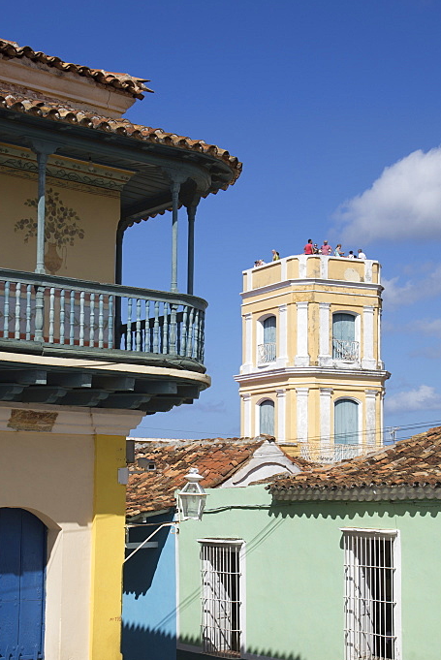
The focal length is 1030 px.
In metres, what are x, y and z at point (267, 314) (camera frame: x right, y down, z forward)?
(1.95, -0.64, 43.31)

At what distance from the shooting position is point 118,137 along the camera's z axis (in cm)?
974

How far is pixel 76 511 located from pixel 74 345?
170 centimetres

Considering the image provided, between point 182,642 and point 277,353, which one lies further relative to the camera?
point 277,353

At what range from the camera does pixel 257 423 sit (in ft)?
142

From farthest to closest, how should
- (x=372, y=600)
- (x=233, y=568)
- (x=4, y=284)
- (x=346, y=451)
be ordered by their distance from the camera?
(x=346, y=451) → (x=233, y=568) → (x=372, y=600) → (x=4, y=284)

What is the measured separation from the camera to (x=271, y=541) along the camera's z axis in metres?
15.9

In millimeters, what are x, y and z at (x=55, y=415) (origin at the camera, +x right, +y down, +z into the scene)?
(-1549, 802, 9676)

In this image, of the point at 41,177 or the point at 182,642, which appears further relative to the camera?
the point at 182,642

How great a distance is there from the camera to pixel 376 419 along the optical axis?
42584 mm

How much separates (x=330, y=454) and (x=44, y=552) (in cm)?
3149

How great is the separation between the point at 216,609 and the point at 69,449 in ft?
26.1

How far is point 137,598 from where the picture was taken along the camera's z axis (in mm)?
18575

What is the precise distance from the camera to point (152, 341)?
32.3ft

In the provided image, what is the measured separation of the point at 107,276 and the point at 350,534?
19.6ft

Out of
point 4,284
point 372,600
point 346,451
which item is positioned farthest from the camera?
point 346,451

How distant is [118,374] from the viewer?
30.7 feet

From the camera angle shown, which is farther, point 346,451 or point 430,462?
point 346,451

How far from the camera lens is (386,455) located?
15.8 m

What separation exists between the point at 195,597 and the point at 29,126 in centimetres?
1019

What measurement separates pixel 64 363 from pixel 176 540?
926cm

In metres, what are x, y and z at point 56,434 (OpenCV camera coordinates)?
(-1.56, 0.99, 9.77)

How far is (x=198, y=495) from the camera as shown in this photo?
1306 centimetres
